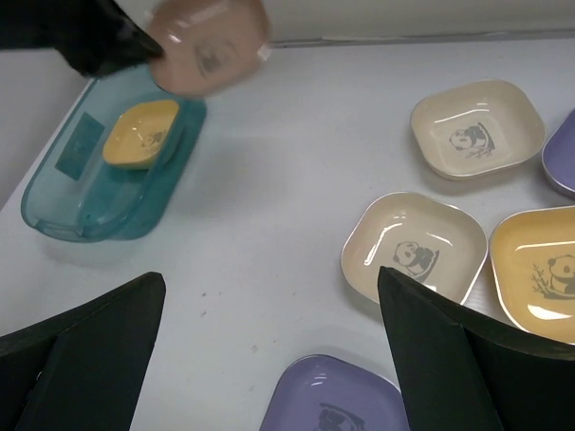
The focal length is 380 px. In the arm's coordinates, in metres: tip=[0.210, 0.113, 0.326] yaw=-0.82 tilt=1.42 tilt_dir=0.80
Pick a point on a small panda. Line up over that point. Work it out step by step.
Small panda: pixel (567, 270)
Spot straight below the gripper: (363, 387)
Offset right in the image ~ 0.227 m
Offset up in the image ~ 0.104 m
Image right, in the arm's axes = (cos(yaw), sin(yaw)) = (cos(-0.82), sin(-0.82)) = (0.682, -0.731)
Image up, in the arm's axes = (-sin(yaw), cos(yaw)) = (0.731, 0.682)
Move = offset right * image right + offset up * image up = 0.227 * (0.682, -0.731) + 0.104 * (0.731, 0.682) = (0.231, -0.095) m
Goal = tip + move = (0.210, 0.113) + (0.231, -0.095) = (0.441, 0.018) m
Length of the move = sqrt(0.231**2 + (-0.095)**2) = 0.250 m
Already lined up (within 0.02 m)? 0.250 >= 0.02, so no
